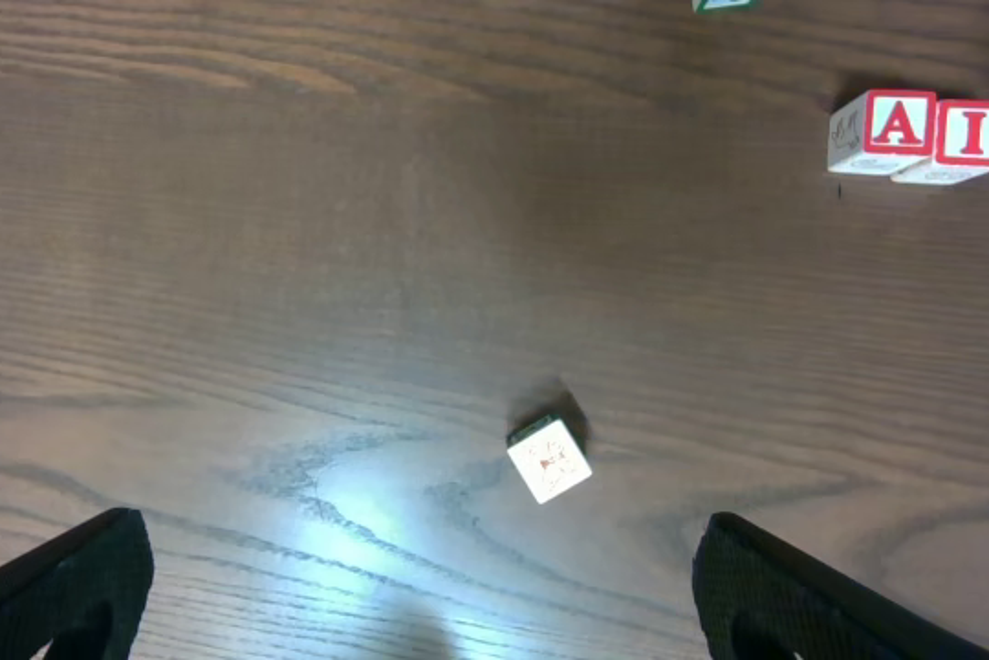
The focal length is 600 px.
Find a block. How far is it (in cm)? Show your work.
Location: (881, 131)
Edge pixels: (881, 90), (881, 175)
Size in pixels = 175 - 90 = 85 px
True size ≈ 4.0 cm
Depth = focal length * true size / size in pixels = 600 * 4.0 / 85 = 28.2 cm
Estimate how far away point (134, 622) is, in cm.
9.2
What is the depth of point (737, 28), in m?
0.306
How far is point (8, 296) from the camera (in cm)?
35.1
